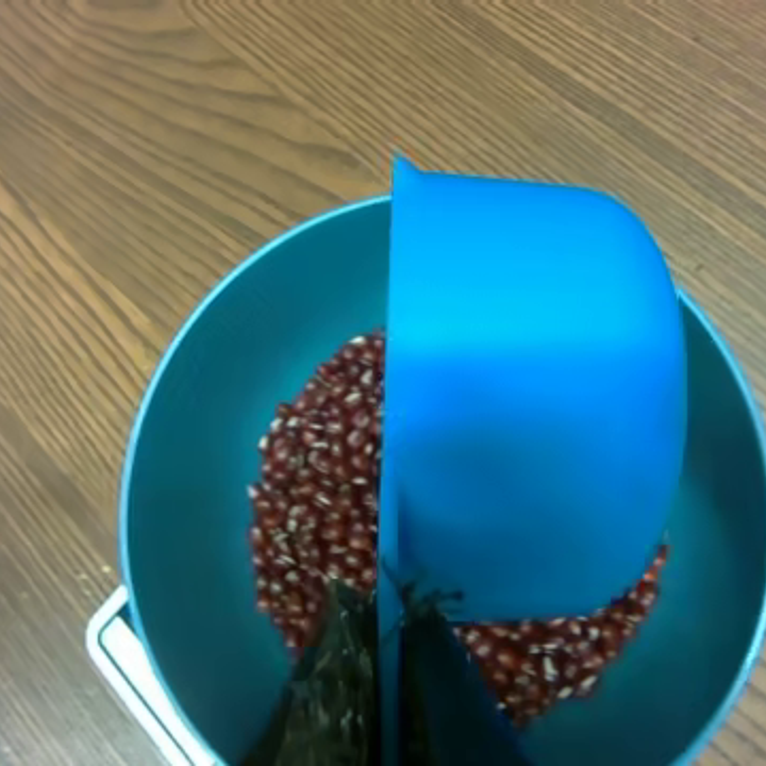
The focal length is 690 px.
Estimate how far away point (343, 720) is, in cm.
6.1
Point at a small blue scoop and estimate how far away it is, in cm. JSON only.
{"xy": [537, 341], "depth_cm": 9.9}
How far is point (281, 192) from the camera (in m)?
0.318
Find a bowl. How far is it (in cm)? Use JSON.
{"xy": [301, 296], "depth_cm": 21.9}
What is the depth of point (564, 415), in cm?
9.8
